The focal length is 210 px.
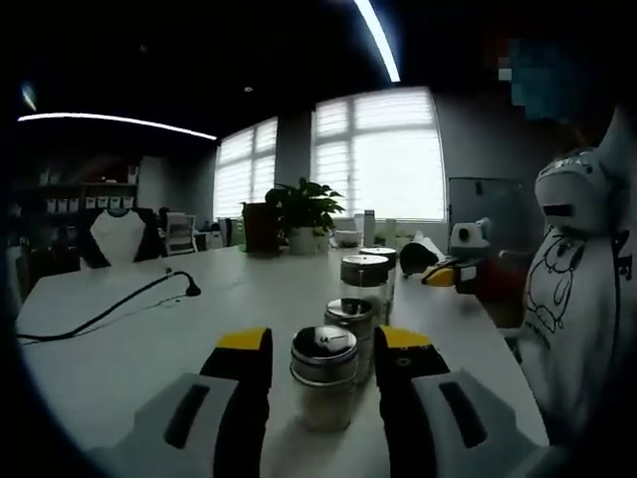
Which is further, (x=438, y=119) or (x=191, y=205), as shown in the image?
(x=191, y=205)

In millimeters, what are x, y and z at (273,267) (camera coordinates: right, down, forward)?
(-188, 109, 732)

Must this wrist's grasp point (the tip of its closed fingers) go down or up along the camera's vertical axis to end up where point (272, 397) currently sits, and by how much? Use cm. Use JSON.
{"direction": "down", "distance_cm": 10.4}

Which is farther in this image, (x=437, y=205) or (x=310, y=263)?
(x=437, y=205)

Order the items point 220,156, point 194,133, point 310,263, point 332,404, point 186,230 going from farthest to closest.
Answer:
point 220,156 → point 194,133 → point 186,230 → point 310,263 → point 332,404

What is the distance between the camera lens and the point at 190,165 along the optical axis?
4.176 metres

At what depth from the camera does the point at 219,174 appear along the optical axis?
3816 mm

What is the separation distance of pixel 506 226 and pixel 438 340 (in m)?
2.200

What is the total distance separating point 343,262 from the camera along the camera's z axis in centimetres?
23.2

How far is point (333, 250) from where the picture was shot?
1.160 metres

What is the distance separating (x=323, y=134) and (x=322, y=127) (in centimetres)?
11.8

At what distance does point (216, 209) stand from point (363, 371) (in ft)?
14.542

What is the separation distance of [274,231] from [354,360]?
94.0 centimetres

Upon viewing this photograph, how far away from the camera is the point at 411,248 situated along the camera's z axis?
643 mm

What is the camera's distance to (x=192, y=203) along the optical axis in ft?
13.624

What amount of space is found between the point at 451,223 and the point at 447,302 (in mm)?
1855

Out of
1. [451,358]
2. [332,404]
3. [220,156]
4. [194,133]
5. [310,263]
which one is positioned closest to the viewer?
[332,404]

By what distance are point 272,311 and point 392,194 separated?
7.565ft

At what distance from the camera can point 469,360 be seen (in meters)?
0.180

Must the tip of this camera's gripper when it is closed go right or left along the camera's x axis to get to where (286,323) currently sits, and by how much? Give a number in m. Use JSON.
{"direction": "left", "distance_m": 0.062}

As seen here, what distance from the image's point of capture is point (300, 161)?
2.881 meters

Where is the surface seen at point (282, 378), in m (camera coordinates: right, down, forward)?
(-0.047, 0.153, 0.185)

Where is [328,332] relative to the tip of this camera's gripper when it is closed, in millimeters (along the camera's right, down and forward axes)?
(5, 16, 12)

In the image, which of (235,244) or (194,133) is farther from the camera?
(194,133)

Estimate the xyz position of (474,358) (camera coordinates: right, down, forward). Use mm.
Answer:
(187, 153, 180)

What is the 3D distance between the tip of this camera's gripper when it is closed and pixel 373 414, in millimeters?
117

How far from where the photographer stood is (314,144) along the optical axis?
110.08 inches
